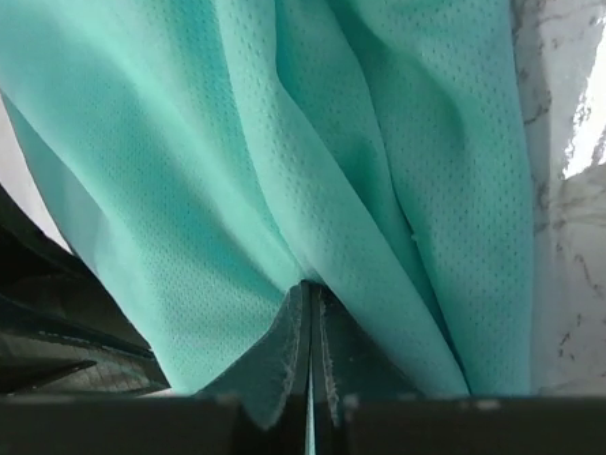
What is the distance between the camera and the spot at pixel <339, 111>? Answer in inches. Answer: About 4.2 in.
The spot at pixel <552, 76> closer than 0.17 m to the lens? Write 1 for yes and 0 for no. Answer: 1
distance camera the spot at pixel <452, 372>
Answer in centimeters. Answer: About 10.8 cm.
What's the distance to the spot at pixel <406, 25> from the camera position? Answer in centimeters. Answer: About 9.3 cm.
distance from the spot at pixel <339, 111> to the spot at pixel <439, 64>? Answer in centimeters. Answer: About 2.3 cm.
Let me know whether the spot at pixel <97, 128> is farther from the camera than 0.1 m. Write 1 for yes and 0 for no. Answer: 1
